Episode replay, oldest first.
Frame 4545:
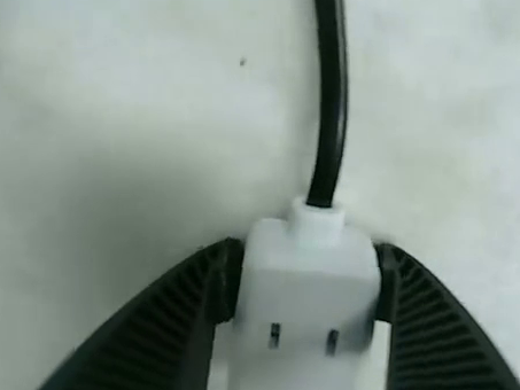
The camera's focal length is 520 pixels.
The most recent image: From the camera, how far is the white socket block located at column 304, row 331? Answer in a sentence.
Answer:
The image puts the white socket block located at column 304, row 331 at a depth of 12.7 cm.
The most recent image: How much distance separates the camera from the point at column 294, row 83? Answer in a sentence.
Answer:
The range from the camera to the point at column 294, row 83 is 13.4 cm.
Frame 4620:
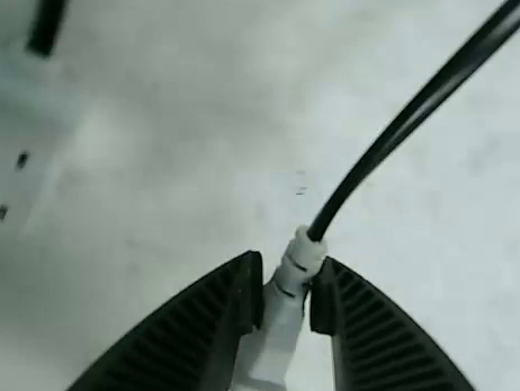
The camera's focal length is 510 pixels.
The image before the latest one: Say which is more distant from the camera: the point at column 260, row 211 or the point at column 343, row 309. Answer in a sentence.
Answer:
In terms of distance to the camera, between the point at column 260, row 211 and the point at column 343, row 309 the larger belongs to the point at column 260, row 211.
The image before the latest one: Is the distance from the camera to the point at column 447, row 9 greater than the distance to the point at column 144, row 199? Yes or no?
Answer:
no
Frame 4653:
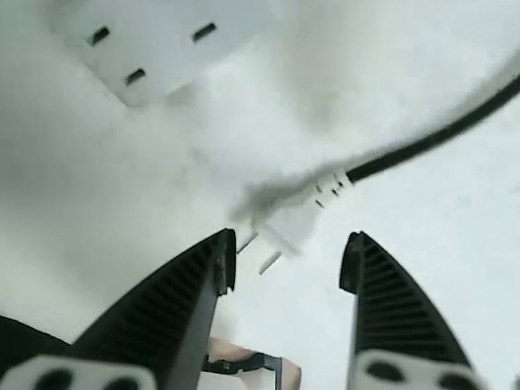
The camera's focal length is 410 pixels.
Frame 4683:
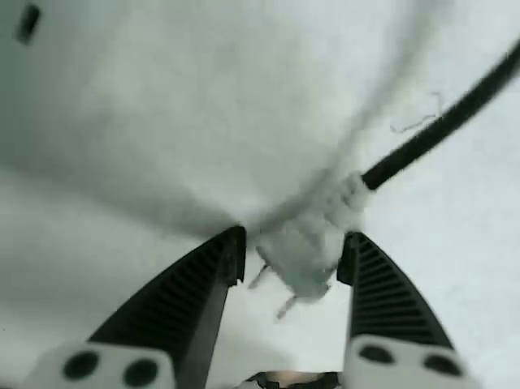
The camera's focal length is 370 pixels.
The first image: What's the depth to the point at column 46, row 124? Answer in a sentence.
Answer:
The estimated depth of the point at column 46, row 124 from the camera is 14.2 cm.
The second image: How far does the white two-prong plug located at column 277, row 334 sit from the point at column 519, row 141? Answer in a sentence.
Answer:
The distance of the point at column 519, row 141 from the white two-prong plug located at column 277, row 334 is about 9.0 cm.
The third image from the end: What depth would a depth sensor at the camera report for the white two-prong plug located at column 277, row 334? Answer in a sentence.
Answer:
From the lens, the white two-prong plug located at column 277, row 334 is about 13.4 cm away.
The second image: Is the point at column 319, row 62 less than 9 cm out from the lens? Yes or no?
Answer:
no
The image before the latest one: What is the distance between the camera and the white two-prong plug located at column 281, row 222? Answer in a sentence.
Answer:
From the lens, the white two-prong plug located at column 281, row 222 is about 17.2 cm away.
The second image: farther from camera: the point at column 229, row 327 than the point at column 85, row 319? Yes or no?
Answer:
no
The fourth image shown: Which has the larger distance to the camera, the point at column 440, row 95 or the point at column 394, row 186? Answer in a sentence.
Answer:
Ranking the point at column 440, row 95 and the point at column 394, row 186 by depth, the farther comes out as the point at column 394, row 186.
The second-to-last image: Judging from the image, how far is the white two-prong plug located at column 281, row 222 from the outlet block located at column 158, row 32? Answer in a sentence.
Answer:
The direct distance between the white two-prong plug located at column 281, row 222 and the outlet block located at column 158, row 32 works out to 9.2 cm.
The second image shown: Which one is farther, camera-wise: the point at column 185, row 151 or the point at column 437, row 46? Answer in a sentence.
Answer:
Between the point at column 185, row 151 and the point at column 437, row 46, the object deeper in the scene is the point at column 185, row 151.
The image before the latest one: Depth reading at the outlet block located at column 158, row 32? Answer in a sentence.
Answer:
The depth of the outlet block located at column 158, row 32 is 10.8 cm.
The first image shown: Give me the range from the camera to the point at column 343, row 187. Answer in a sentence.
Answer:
The point at column 343, row 187 has a depth from the camera of 14.6 cm.
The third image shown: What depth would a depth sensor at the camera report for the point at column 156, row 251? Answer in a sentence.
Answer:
The point at column 156, row 251 sits 20.3 cm from the camera.
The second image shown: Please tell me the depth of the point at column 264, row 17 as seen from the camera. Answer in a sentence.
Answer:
The point at column 264, row 17 is at a depth of 13.2 cm.
